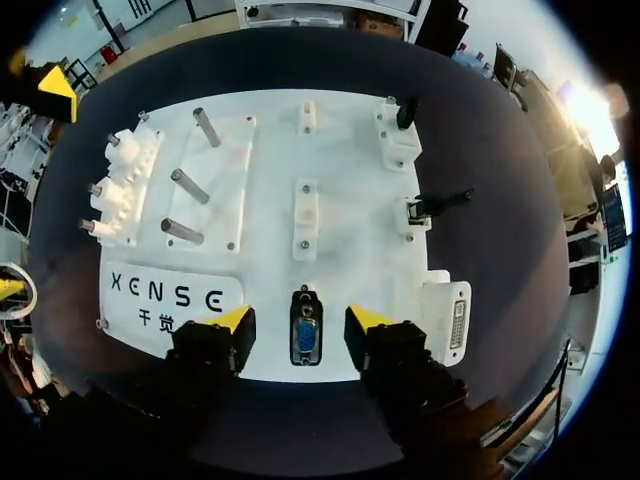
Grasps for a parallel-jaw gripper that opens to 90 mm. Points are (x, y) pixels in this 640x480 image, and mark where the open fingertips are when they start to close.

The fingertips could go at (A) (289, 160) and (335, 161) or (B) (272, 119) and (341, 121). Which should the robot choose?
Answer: B

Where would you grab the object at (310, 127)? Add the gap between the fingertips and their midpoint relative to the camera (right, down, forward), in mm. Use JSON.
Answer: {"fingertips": [[286, 120], [326, 120]], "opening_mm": 35, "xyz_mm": [-1, -98, 164]}

